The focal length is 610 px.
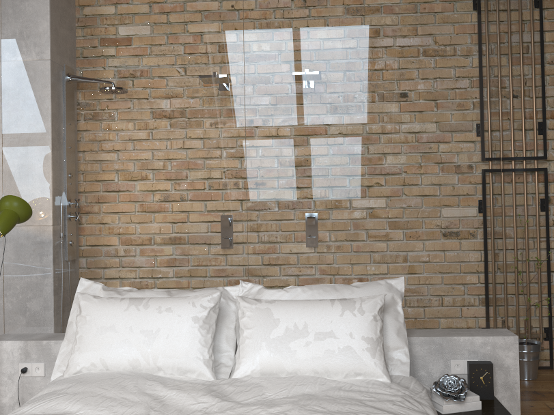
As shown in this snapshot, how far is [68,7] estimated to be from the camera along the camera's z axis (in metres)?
3.50

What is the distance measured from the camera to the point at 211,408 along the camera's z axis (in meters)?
2.40

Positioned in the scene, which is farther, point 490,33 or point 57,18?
point 57,18

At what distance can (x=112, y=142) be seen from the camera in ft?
11.4

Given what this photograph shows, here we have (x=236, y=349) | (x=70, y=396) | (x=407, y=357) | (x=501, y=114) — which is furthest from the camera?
(x=501, y=114)

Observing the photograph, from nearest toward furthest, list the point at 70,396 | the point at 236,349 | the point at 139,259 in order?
the point at 70,396 → the point at 236,349 → the point at 139,259

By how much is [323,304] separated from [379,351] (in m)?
0.34

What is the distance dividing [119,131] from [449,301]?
81.8 inches

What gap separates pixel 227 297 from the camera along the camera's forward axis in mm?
3178

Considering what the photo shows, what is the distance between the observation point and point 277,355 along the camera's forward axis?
2.73 m

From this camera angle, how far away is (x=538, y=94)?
4213mm

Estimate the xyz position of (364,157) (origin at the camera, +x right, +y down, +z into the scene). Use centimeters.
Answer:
(49, -28, 335)

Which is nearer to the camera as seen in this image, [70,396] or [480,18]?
[70,396]

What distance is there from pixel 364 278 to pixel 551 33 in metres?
2.41

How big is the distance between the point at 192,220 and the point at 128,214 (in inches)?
14.5

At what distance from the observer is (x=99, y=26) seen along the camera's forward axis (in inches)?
137

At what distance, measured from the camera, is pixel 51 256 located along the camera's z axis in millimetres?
3493

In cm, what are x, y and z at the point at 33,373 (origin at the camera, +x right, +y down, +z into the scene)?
(-130, 88, 327)

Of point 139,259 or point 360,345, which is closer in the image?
point 360,345

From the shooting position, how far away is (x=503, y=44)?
4.24 metres

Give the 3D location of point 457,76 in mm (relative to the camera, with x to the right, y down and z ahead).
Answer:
(995, -725, 3309)

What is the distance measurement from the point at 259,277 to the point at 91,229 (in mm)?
993

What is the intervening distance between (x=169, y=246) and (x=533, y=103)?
271 centimetres
